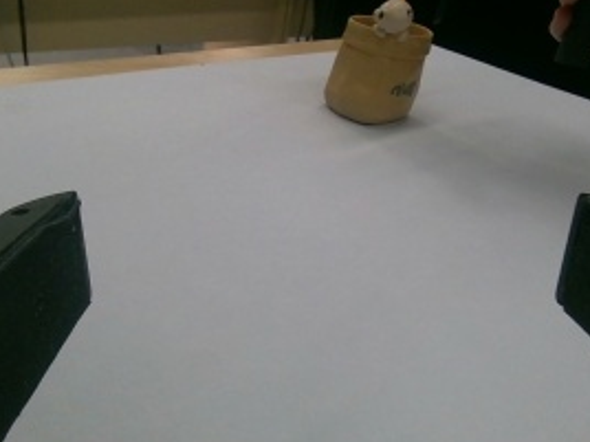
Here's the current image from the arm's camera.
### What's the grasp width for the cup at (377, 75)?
6.9 centimeters.

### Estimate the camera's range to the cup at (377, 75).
38.9 centimeters.

